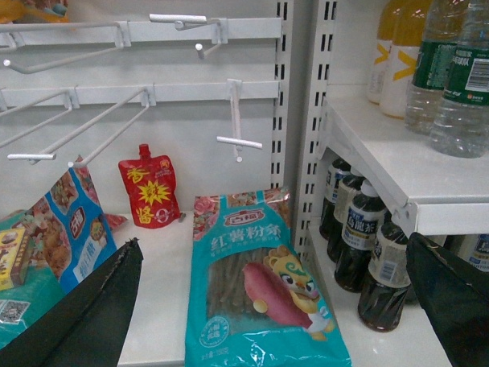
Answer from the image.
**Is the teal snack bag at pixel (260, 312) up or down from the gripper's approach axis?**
It's down in the gripper's frame.

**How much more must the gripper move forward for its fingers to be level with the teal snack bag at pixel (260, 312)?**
Something like 20.0 cm.

